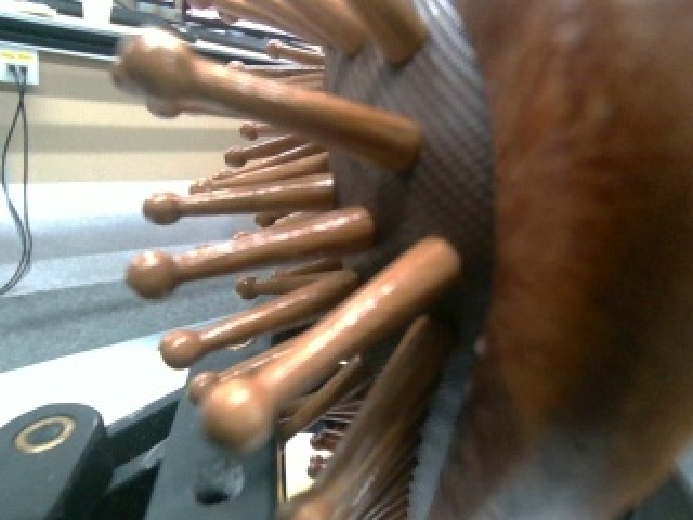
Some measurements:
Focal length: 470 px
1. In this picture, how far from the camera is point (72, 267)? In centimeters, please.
154.3 centimeters
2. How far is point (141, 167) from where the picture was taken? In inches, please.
56.0 inches
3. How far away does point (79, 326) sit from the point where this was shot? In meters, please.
1.342 meters
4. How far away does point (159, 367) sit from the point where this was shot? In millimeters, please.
418 millimeters
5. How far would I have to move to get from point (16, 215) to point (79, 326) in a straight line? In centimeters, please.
34.1 centimeters
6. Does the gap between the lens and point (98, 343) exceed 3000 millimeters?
no
